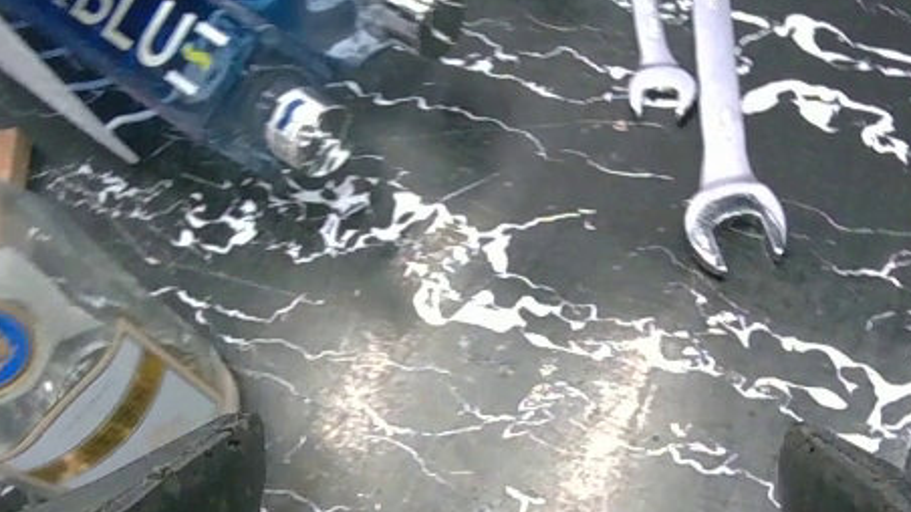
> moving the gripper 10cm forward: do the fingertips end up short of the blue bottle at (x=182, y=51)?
Yep.
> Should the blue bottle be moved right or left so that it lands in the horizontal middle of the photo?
Right.
